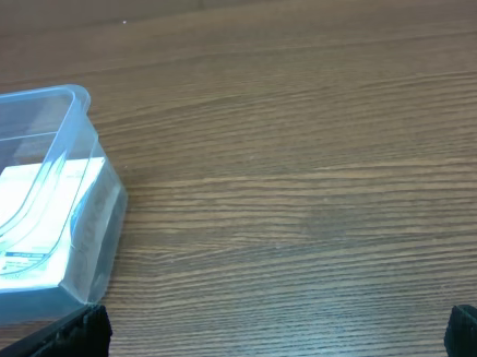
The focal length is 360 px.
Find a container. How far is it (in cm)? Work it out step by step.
Location: (27, 197)
Opposite edges: (5, 94), (34, 319)
Span in pixels = sqrt((34 - 5)**2 + (319 - 94)**2) = 227 px
True span ~ 15.6 cm
Depth = focal length * true span / span in pixels = 360 * 15.6 / 227 = 24.7 cm
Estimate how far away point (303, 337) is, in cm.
21.1
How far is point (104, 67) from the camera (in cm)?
46.6
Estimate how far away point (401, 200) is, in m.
0.267
